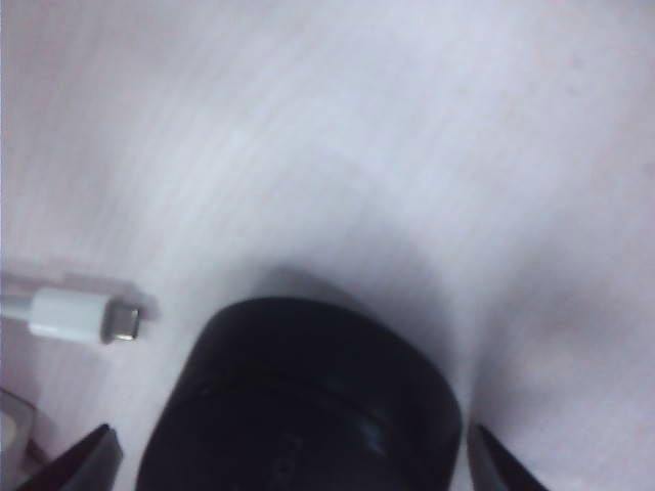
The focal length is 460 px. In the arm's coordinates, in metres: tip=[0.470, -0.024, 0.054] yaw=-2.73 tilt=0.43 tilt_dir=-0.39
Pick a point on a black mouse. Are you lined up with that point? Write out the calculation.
Black mouse: pixel (302, 403)
Where the gripper would land: (290, 432)
Offset right in the picture ~ 0.007 m
Offset up in the picture ~ 0.013 m
Picture right, in the arm's axes = (cos(yaw), sin(yaw)) = (cos(-2.73), sin(-2.73)) = (-0.916, -0.400)
Picture up, in the arm's axes = (-sin(yaw), cos(yaw)) = (0.400, -0.916)
Move = offset right * picture right + offset up * picture up = 0.007 * (-0.916, -0.400) + 0.013 * (0.400, -0.916) = (-0.001, -0.015) m
Target = tip + move = (0.470, -0.024) + (-0.001, -0.015) = (0.469, -0.039) m
Distance to move = sqrt((-0.001)**2 + (-0.015)**2) = 0.015 m
Lined up (within 0.02 m)? 0.015 < 0.02, so yes
